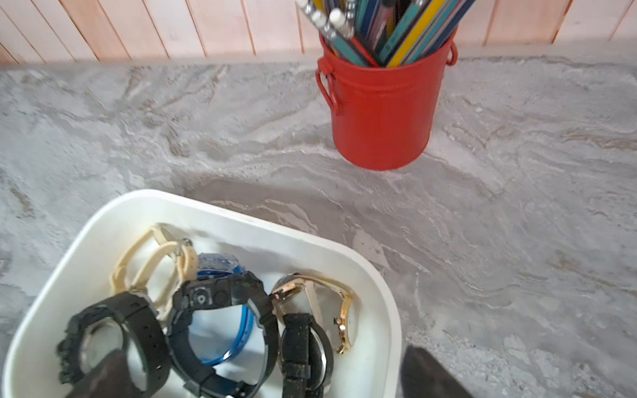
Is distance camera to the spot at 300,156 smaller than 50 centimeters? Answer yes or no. yes
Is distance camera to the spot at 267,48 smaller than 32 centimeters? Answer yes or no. no
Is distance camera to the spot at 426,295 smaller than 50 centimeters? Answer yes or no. yes
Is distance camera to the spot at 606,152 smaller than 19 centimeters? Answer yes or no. no
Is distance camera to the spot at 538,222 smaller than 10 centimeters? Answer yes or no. no
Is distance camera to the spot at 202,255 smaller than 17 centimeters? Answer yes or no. no
